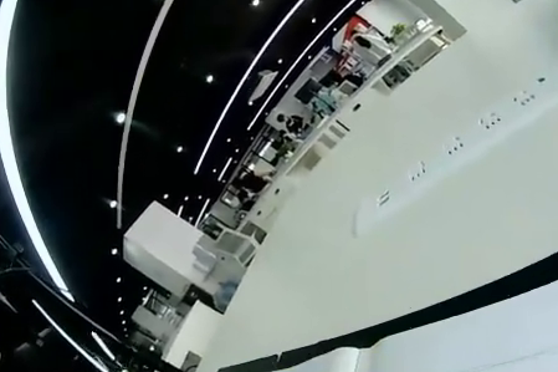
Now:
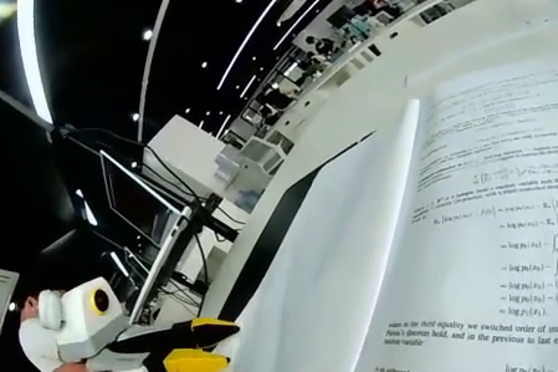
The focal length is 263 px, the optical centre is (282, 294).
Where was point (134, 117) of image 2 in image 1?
[112, 204]
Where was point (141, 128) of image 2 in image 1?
[119, 215]
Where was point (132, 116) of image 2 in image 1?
[109, 203]
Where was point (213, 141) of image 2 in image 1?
[190, 229]
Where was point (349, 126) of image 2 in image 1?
[275, 296]
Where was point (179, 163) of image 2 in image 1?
[158, 253]
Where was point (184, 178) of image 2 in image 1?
[163, 269]
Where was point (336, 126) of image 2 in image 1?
[268, 278]
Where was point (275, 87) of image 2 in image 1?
[250, 169]
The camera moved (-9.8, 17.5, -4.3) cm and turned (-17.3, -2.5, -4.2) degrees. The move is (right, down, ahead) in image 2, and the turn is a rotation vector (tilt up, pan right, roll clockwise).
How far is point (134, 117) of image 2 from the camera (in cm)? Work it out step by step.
Match in image 1: (112, 204)
Lens distortion: too large to triangulate
Estimated depth ≈ 281.8 cm
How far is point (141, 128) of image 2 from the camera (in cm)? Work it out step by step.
Match in image 1: (119, 215)
Lens distortion: too large to triangulate
Estimated depth ≈ 319.3 cm
